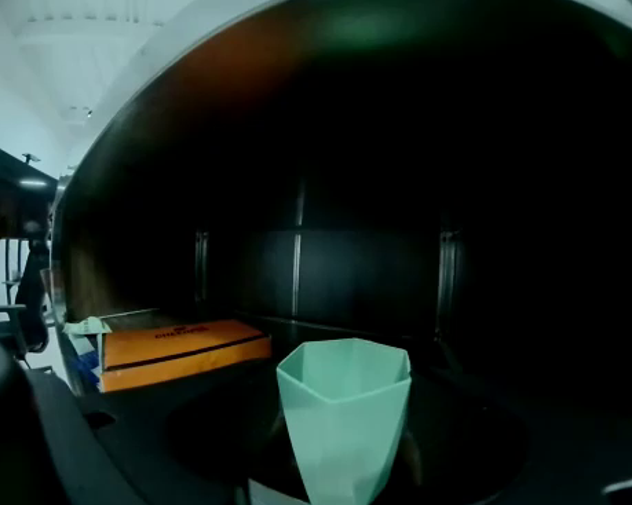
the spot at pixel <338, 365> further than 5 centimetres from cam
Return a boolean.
True
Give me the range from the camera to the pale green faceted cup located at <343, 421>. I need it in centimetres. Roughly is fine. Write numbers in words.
Seven centimetres
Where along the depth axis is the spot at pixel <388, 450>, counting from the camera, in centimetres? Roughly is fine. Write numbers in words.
Seven centimetres
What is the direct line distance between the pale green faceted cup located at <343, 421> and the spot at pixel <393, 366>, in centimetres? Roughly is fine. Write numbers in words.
Four centimetres
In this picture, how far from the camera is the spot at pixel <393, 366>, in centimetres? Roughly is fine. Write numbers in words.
Nine centimetres
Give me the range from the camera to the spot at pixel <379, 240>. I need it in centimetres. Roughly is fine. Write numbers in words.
Forty-six centimetres
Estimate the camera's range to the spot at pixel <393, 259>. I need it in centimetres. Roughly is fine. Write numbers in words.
Forty-four centimetres
